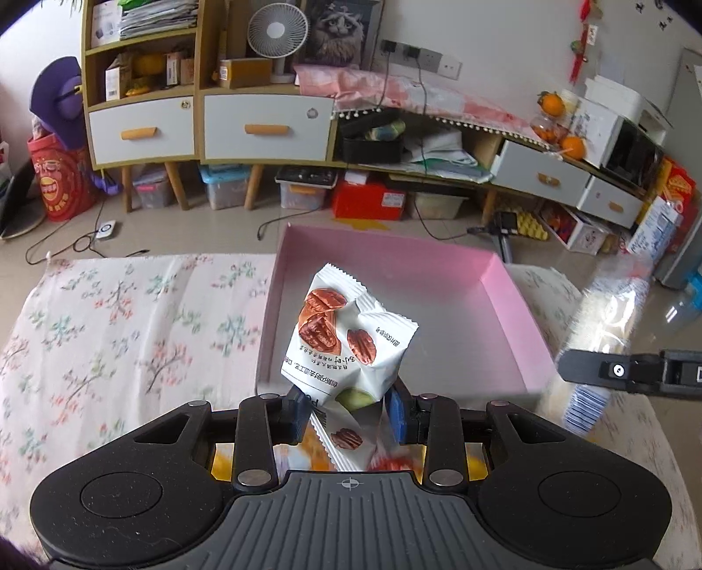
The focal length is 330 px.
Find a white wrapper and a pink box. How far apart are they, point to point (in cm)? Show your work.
White wrapper: at (347, 347), depth ≈ 11.6 cm
Pink box: at (476, 349), depth ≈ 30.8 cm
Offset in the image plane ≈ 12.9 cm
Depth offset = 30.8 - 11.6 = 19.2 cm
Straight-line distance = √(offset in the image plane² + depth offset²) = √(12.9² + 19.2²) = 23.1 cm
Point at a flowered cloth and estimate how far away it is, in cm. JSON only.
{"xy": [110, 343], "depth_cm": 24.3}
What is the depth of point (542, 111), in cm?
100.0
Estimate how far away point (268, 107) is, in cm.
74.6
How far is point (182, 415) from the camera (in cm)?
8.3
